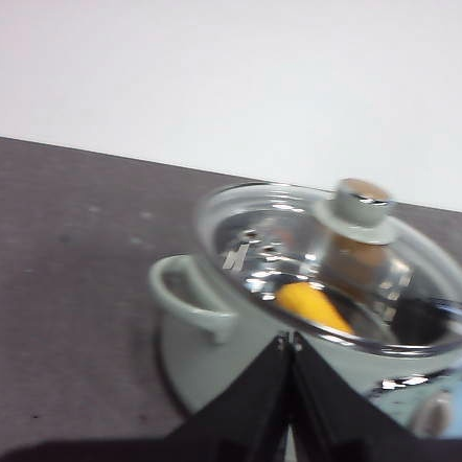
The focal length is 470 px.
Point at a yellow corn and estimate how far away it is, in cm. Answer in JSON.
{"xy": [313, 306], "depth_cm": 39.9}
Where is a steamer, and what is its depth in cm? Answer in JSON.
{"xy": [208, 344], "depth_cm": 31.5}
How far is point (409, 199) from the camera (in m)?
1.020
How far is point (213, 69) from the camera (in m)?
0.754
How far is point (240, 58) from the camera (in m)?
0.758
